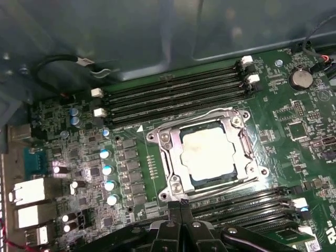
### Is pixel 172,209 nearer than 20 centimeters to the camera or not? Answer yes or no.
yes

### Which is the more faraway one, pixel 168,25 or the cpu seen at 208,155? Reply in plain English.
The cpu seen at 208,155, by depth.

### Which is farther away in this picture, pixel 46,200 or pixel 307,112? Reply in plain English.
I think pixel 307,112.

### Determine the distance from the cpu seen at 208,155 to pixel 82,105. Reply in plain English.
I get 13 centimeters.

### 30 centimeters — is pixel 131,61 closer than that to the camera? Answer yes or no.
yes

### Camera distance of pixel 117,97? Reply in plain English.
Its depth is about 21 centimeters.

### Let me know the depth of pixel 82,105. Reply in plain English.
Depth: 21 centimeters.

